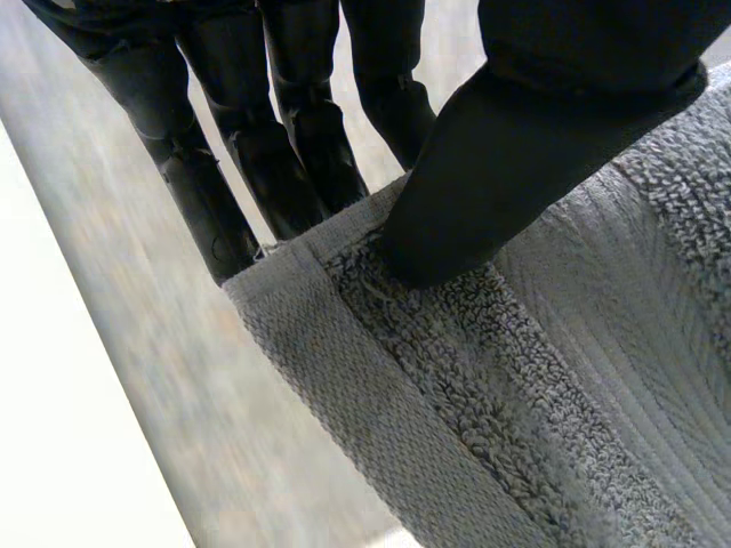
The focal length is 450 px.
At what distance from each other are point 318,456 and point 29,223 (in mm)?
550

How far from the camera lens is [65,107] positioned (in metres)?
0.67

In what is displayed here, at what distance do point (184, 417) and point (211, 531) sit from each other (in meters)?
0.18

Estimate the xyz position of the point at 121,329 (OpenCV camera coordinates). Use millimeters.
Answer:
(-371, 78, 675)

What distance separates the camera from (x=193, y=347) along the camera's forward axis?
68.4 cm

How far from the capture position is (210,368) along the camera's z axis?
2.247 ft

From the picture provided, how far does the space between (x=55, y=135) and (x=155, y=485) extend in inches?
21.59

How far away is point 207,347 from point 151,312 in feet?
0.33

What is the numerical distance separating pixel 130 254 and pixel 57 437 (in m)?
0.29

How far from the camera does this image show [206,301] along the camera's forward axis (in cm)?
68.9

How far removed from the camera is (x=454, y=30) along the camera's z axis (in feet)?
2.46

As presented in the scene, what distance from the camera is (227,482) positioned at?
2.225 feet

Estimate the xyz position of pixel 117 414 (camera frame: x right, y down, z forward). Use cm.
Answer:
(-37.2, 20.5, 66.3)

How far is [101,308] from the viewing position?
0.67 m

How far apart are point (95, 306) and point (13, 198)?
0.625 ft

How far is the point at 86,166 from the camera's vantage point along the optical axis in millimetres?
673

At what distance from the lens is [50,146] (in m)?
0.67

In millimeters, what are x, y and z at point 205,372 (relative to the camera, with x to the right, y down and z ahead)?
(-247, 145, 684)
